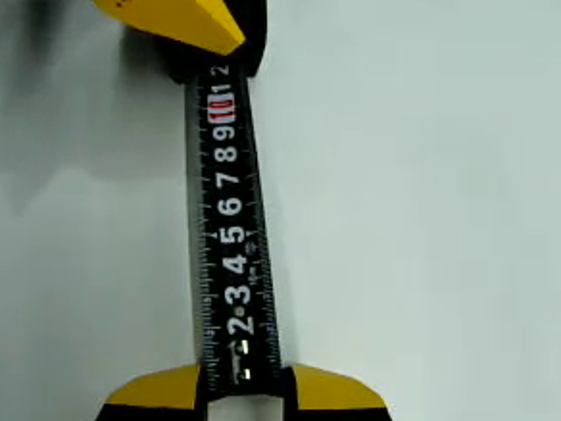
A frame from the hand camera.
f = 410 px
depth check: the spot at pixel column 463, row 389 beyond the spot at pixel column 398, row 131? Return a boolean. False
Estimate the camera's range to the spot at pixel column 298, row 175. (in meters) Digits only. 0.154
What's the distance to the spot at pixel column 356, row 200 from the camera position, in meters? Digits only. 0.152
